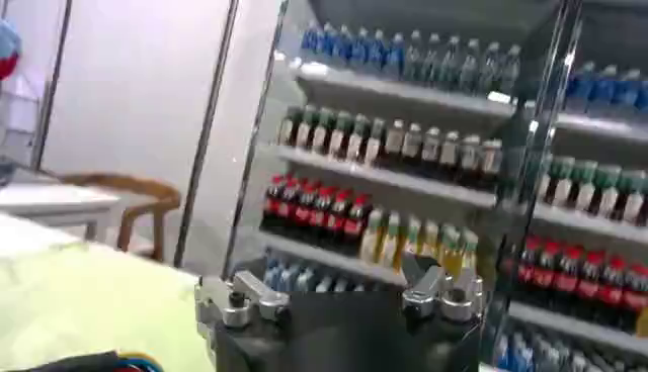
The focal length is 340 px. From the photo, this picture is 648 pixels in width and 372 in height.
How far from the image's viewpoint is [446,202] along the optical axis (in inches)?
50.03

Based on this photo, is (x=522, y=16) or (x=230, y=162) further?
(x=230, y=162)

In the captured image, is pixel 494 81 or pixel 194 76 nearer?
pixel 494 81

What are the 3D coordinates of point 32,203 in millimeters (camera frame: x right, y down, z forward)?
(-549, 21, 617)

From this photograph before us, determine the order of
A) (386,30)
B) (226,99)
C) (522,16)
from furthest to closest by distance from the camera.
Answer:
(226,99)
(386,30)
(522,16)

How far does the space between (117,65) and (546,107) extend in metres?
2.44

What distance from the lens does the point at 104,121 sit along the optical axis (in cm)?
224.8

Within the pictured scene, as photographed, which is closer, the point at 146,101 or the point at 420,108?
the point at 420,108

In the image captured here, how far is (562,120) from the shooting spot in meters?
1.08

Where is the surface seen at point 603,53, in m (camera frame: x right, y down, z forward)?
(0.940, -0.475, 1.129)

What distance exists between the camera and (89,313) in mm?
358

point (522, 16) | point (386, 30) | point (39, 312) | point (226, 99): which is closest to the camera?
point (39, 312)

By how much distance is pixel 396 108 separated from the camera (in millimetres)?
1318

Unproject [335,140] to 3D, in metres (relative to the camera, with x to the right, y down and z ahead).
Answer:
(0.030, -0.203, 1.298)

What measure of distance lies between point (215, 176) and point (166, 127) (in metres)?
0.46

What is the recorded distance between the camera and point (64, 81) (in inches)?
90.57

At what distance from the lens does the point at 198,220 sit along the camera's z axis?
2.14 metres

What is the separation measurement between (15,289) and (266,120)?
3.511ft

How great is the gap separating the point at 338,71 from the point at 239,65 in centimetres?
96.4

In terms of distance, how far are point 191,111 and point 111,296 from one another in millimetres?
1905

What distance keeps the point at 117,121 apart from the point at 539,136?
94.59 inches

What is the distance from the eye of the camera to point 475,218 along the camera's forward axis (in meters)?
1.25

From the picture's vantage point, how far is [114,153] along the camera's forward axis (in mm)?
2244
